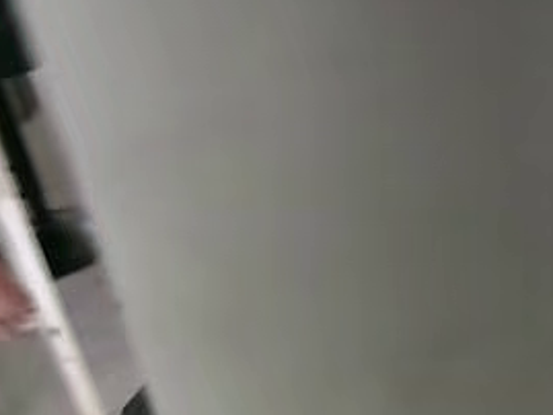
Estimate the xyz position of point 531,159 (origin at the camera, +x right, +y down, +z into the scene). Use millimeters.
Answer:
(15, -3, 49)

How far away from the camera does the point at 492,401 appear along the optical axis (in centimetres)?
6.0

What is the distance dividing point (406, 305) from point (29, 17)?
3.8 cm

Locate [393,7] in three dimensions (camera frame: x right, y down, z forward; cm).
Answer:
(0.7, -1.2, 5.1)

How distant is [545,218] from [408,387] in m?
0.018

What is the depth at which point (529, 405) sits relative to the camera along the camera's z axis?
0.060m

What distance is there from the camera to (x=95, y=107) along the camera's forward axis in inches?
2.53

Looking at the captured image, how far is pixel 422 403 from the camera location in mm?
61

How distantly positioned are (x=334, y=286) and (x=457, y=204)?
0.011m

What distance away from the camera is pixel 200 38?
0.052m

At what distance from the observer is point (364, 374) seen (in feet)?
0.200

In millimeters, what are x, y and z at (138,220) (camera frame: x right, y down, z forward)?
(-10, 1, 63)

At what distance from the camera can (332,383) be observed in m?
0.062

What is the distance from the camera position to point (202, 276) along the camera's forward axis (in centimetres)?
6.0

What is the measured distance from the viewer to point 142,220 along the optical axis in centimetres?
6.2
